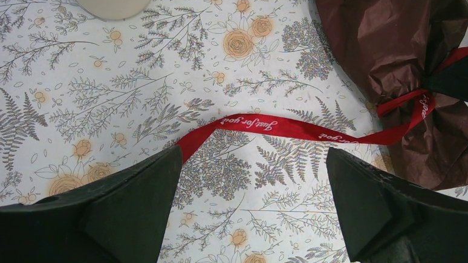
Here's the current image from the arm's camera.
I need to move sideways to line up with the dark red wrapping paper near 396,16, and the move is 6.4 in to the right.
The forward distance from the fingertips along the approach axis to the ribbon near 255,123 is 5.1 in.
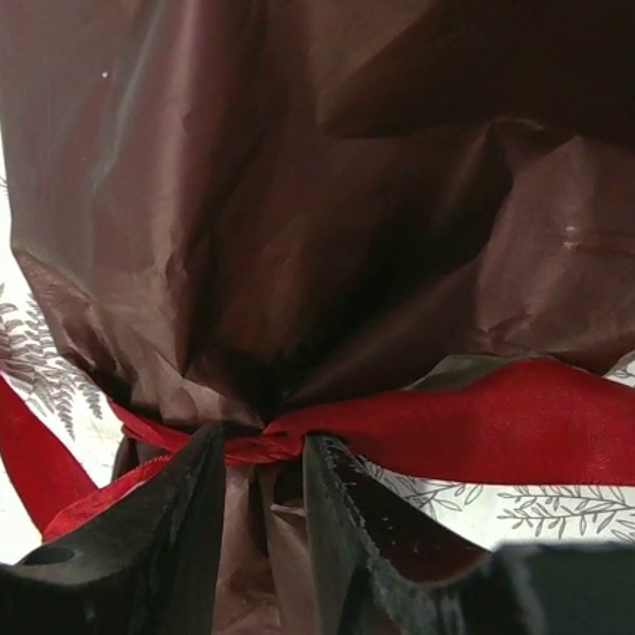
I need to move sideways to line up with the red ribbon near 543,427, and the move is 2.1 in to the right.
